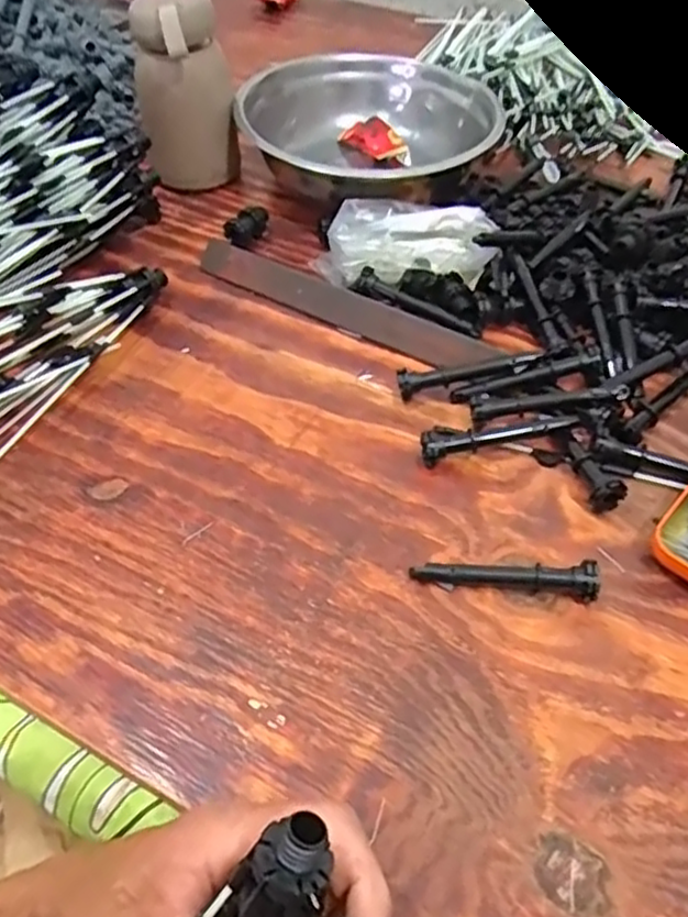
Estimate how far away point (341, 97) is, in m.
0.617
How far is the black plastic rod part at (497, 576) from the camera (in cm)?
38.5
